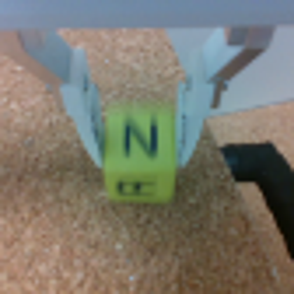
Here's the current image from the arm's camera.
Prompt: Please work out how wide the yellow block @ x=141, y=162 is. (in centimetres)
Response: 3.2

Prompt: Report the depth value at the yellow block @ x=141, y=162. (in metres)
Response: 0.175

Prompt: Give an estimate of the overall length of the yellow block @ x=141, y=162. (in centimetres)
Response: 4.9

